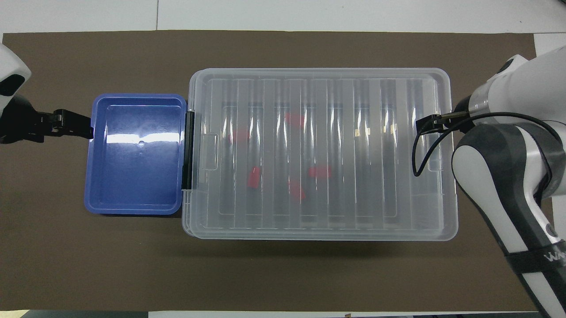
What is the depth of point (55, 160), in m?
0.855
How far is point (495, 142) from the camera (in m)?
0.344
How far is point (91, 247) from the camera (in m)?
0.823
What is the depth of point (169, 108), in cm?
87.2
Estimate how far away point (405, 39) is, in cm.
89.2
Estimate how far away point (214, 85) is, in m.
0.708
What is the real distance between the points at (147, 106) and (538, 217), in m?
0.884
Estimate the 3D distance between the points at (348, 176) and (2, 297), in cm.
95.6
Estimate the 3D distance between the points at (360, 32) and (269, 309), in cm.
82.9
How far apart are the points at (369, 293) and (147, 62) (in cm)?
90.8
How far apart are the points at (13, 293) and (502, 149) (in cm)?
113.5
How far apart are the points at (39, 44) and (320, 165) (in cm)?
92.4
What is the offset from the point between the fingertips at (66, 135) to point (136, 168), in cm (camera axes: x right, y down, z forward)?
-2.0, 7.0, 30.3
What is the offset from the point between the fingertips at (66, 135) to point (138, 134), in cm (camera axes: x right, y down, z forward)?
-2.0, -2.9, 31.2
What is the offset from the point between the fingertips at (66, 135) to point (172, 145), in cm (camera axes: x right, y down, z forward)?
7.9, 0.2, 30.8
